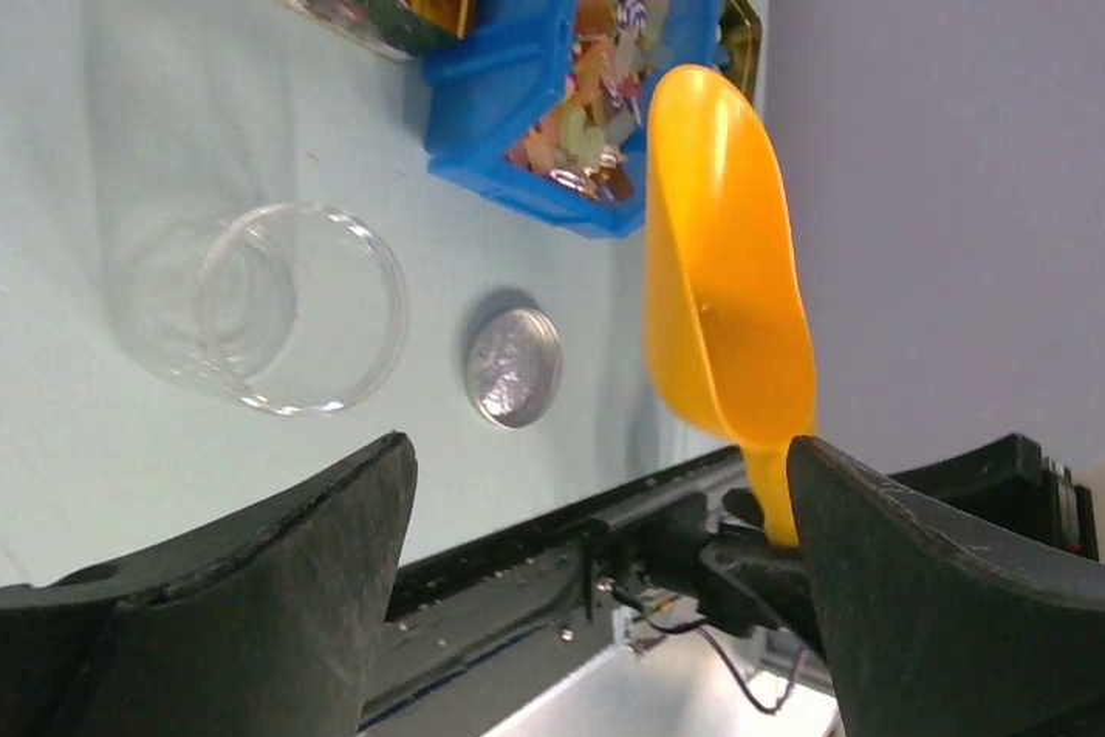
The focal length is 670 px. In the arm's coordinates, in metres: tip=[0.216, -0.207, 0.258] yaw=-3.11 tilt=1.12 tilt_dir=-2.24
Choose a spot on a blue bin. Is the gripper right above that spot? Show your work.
Blue bin: at (496, 76)
Where the gripper would land: (158, 371)
Offset right in the image ≈ 0.150 m
Offset up in the image ≈ 0.151 m
Image right, in the arm's axes = (cos(yaw), sin(yaw)) = (cos(-3.11), sin(-3.11)) = (-1.000, -0.032)
Image up, in the arm's axes = (-sin(yaw), cos(yaw)) = (0.032, -1.000)
Move = offset right × image right + offset up × image up = 0.150 × (-1.000, -0.032) + 0.151 × (0.032, -1.000) = (-0.145, -0.156) m
Target = tip + move = (0.216, -0.207) + (-0.145, -0.156) = (0.071, -0.363) m
Length of the move = √((-0.145)² + (-0.156)²) = 0.213 m
Lined up (within 0.02 m)? 0.213 ≥ 0.02, so no
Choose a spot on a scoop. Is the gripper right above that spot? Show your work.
Scoop: at (728, 347)
Where the gripper would land: (158, 371)
Offset right in the image ≈ 0.097 m
Offset up in the image ≈ 0.016 m
Image right, in the arm's axes = (cos(yaw), sin(yaw)) = (cos(-3.11), sin(-3.11)) = (-1.000, -0.032)
Image up, in the arm's axes = (-sin(yaw), cos(yaw)) = (0.032, -1.000)
Move = offset right × image right + offset up × image up = 0.097 × (-1.000, -0.032) + 0.016 × (0.032, -1.000) = (-0.096, -0.019) m
Target = tip + move = (0.216, -0.207) + (-0.096, -0.019) = (0.120, -0.226) m
Length of the move = √((-0.096)² + (-0.019)²) = 0.098 m
Lined up (within 0.02 m)? 0.098 ≥ 0.02, so no
